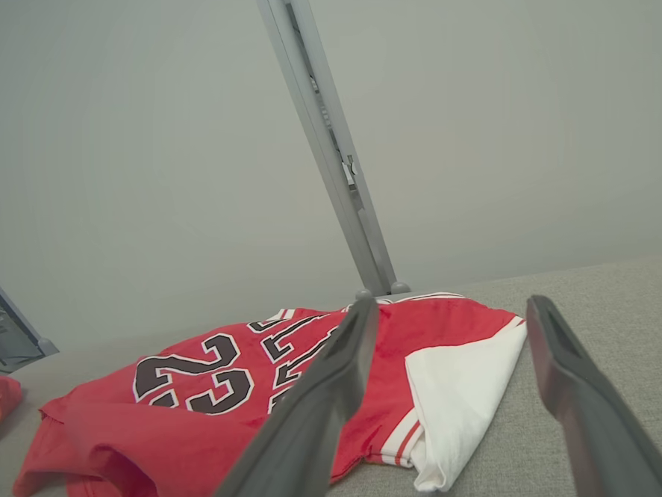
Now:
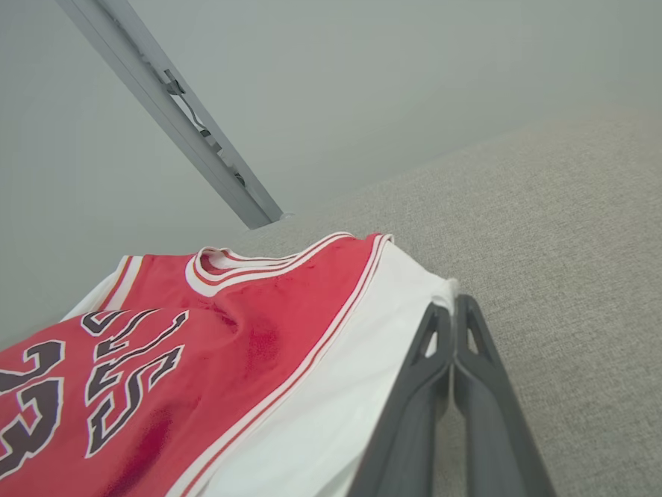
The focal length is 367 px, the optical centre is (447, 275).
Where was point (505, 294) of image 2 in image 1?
[659, 406]
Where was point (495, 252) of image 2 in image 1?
[643, 367]
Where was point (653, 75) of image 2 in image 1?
out of view
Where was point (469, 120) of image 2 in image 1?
[579, 237]
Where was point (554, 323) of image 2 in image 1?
out of view
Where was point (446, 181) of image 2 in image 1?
[583, 293]
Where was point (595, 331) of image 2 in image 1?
out of view
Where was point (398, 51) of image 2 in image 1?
[533, 174]
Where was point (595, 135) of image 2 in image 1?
out of view
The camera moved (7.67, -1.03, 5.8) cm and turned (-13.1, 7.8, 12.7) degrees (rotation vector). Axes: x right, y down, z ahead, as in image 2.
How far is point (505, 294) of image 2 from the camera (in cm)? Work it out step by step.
Same point in image 1: (659, 406)
Lens distortion: small
Without the rotation = (659, 406) rotated by (13.1, -7.8, -12.7) degrees = (603, 274)
Shift in x = 603 − 505 = 98 px
Pixels from centre = 603 − 447 = 156 px
Depth = (focal length × move right − pixels from centre × move ahead) ÷ shift = (367 × 7.67 − 156 × 5.8) ÷ 98 = (2814.89 − 904.8) ÷ 98 = 1910.09 ÷ 98 = 19.5 cm
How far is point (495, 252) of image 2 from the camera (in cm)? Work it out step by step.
Same point in image 1: (643, 367)
Lens distortion: small
Without the rotation = (643, 367) rotated by (13.1, -7.8, -12.7) degrees = (585, 243)
Shift in x = 585 − 495 = 90 px
Pixels from centre = 585 − 447 = 138 px
Depth = (focal length × move right − pixels from centre × move ahead) ÷ shift = (367 × 7.67 − 138 × 5.8) ÷ 90 = (2814.89 − 800.4) ÷ 90 = 2014.49 ÷ 90 = 22.4 cm
